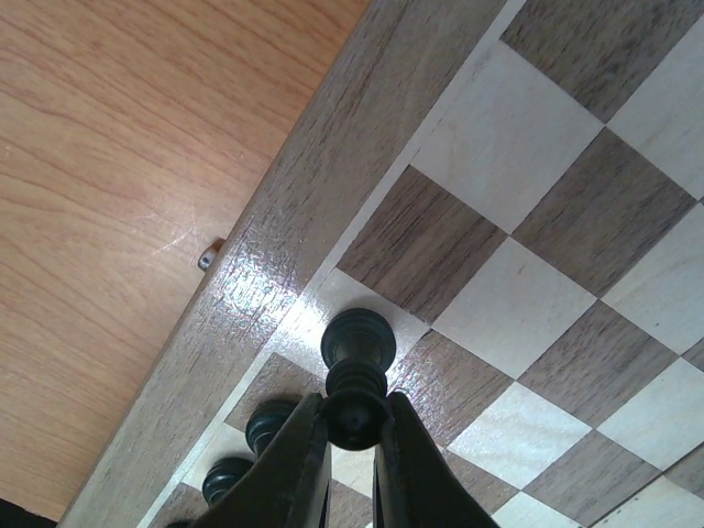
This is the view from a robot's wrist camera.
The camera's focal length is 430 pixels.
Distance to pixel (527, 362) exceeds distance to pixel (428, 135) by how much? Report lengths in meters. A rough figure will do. 0.02 metres.
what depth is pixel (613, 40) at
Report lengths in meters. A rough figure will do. 0.09 metres.
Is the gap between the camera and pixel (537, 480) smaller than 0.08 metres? No.
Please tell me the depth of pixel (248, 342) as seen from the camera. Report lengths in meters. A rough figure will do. 0.12 metres.
